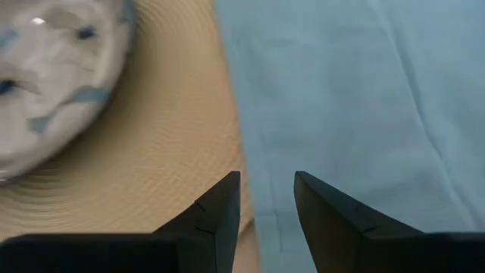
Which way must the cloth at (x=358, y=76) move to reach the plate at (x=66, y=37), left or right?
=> left
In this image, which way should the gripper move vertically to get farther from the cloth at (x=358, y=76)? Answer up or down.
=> down
